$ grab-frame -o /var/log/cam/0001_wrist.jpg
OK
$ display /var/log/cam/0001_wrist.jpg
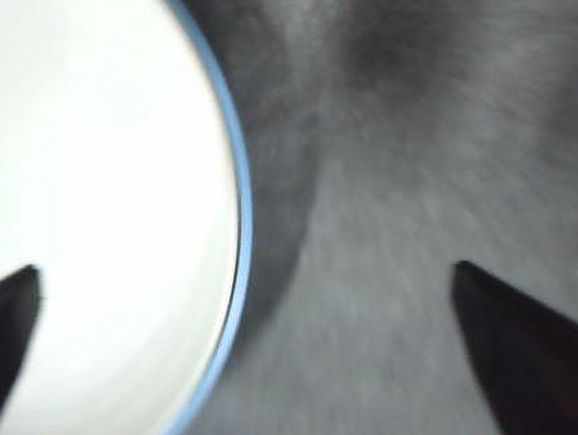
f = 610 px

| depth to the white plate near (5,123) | 0.199 metres |
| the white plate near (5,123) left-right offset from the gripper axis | left: 0.079 metres |
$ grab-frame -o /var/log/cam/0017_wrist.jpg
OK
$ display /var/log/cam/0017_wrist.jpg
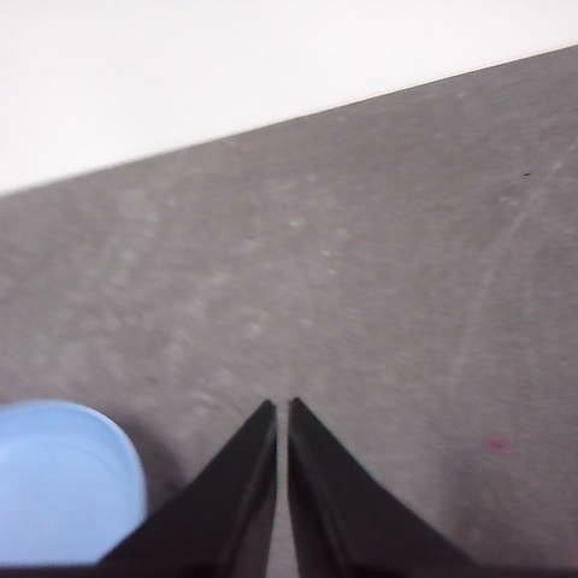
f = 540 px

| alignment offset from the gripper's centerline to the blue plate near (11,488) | left: 0.145 metres / down: 0.135 metres |
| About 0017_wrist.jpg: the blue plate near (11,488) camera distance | 0.294 metres |
